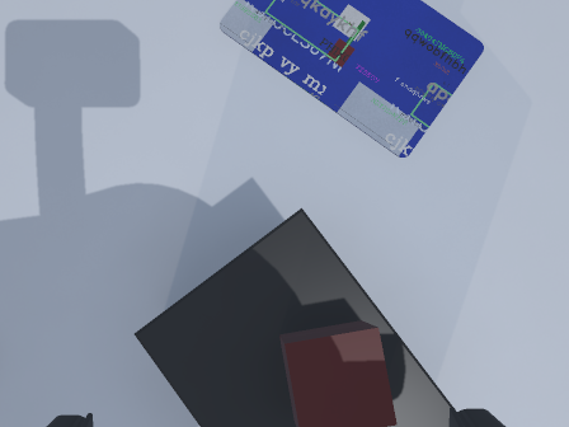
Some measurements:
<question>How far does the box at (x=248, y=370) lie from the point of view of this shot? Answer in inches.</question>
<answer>6.8 in</answer>
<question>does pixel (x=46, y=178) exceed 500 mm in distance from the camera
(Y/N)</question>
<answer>N</answer>
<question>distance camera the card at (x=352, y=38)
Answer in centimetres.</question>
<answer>24.6 cm</answer>
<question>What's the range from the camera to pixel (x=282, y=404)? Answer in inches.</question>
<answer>6.8 in</answer>
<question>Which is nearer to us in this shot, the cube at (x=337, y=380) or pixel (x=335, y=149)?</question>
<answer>the cube at (x=337, y=380)</answer>
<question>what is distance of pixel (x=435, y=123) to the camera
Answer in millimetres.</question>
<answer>246 mm</answer>
